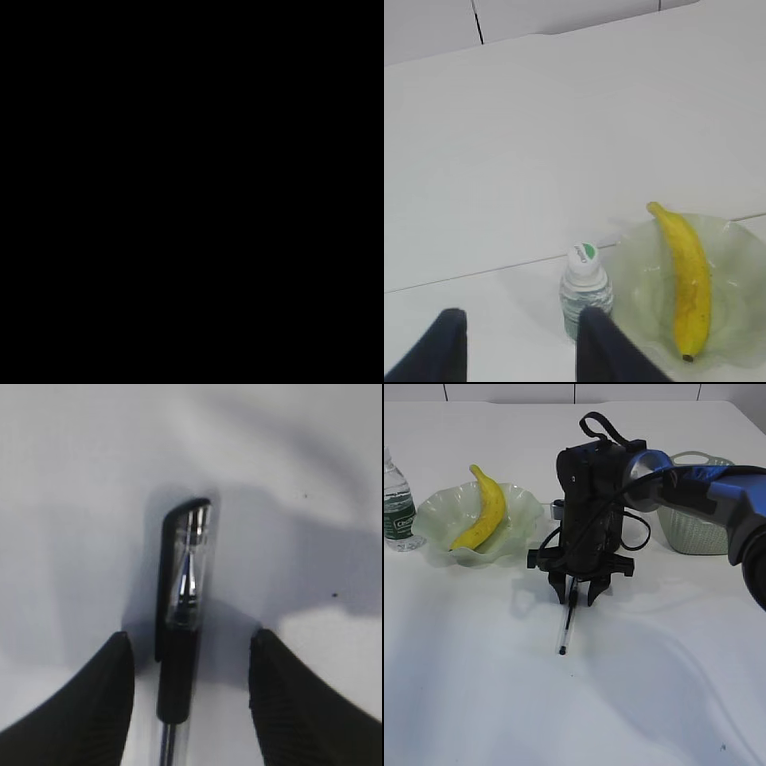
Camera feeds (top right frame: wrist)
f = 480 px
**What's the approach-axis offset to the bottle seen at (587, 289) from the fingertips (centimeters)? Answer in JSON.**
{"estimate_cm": 34.4}

